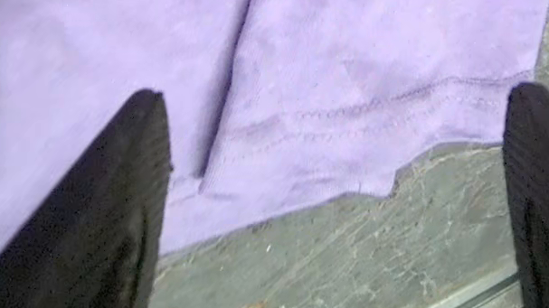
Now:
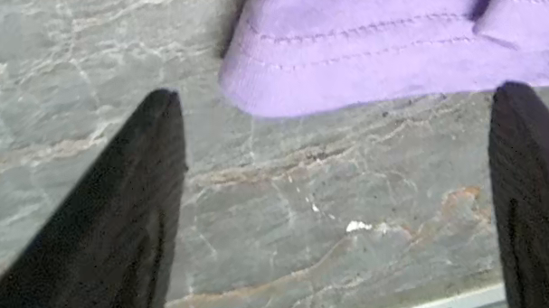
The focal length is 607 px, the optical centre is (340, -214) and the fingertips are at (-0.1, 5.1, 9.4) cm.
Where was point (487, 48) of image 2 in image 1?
[216, 201]
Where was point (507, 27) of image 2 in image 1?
[227, 183]
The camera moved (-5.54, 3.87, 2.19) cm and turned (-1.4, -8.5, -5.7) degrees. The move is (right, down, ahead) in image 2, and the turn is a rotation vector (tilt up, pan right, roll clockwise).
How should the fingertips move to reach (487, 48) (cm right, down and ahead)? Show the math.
Match in image 1: (216, 201)
Lens distortion: small
Without the rotation = (216, 201) rotated by (1.4, 8.5, 5.7) degrees = (271, 161)
Shift in x = 271 - 487 = -216 px
Pixels from centre = 271 - 340 = -69 px
Depth = (focal length * move right - pixels from centre * move ahead) / shift = (607 * (-5.54) - (-69) * 2.19) / (-216) = (-3362.78 - (-151.11)) / (-216) = -3211.67 / (-216) = 14.9 cm
Right of the camera ~ 3.6 cm
Down from the camera ~ 6.0 cm
From the fingertips = (right, down, depth) - fingertips = (3.6, 6.0, 14.9) - (-0.1, 5.1, 9.4) = (3.7, 0.9, 5.5) cm
Between the fingers? no
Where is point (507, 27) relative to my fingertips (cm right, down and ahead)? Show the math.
Match in image 1: (227, 183)
Lens distortion: small
Without the rotation = (227, 183) rotated by (1.4, 8.5, 5.7) degrees = (283, 146)
Shift in x = 283 - 507 = -224 px
Pixels from centre = 283 - 340 = -57 px
Depth = (focal length * move right - pixels from centre * move ahead) / shift = (607 * (-5.54) - (-57) * 2.19) / (-224) = (-3362.78 - (-124.83)) / (-224) = -3237.95 / (-224) = 14.5 cm
Right of the camera ~ 4.0 cm
Down from the camera ~ 5.4 cm
From the fingertips = (right, down, depth) - fingertips = (4.0, 5.4, 14.5) - (-0.1, 5.1, 9.4) = (4.1, 0.3, 5.1) cm
Between the fingers? no
